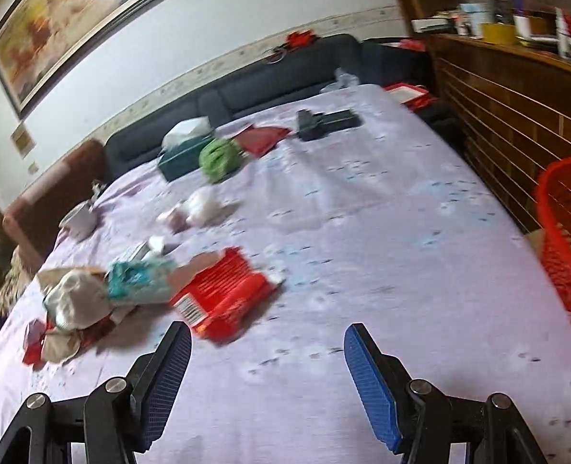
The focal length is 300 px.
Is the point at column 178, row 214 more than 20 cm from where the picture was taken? yes
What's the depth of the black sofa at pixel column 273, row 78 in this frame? approx. 144.0 cm
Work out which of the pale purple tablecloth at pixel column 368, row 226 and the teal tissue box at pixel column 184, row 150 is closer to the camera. the pale purple tablecloth
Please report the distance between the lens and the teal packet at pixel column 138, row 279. approx. 28.0 cm
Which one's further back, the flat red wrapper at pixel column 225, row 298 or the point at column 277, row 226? the point at column 277, row 226
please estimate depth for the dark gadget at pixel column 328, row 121 approx. 50.2 cm
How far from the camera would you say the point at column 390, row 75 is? approx. 113.6 cm
